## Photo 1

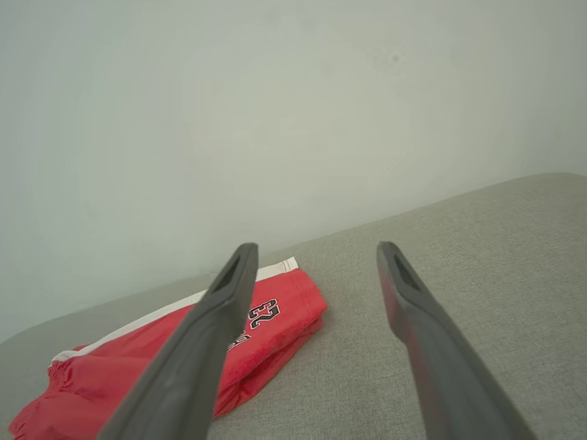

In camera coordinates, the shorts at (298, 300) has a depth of 11.4 inches.
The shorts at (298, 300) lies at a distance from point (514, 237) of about 9.4 inches.
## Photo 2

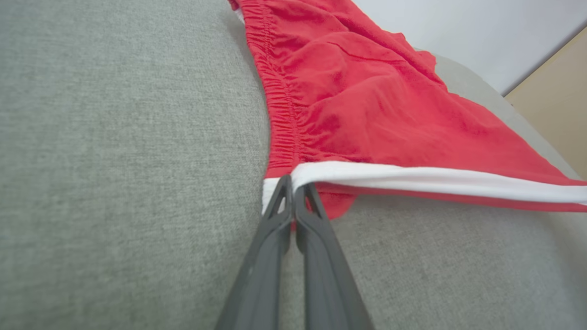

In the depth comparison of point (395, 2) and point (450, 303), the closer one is point (450, 303).
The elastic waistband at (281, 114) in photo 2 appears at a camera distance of 5.5 inches.
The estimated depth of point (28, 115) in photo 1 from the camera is 22.0 inches.
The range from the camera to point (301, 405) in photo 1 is 8.9 inches.
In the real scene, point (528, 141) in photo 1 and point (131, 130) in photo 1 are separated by 28.7 inches, point to point.
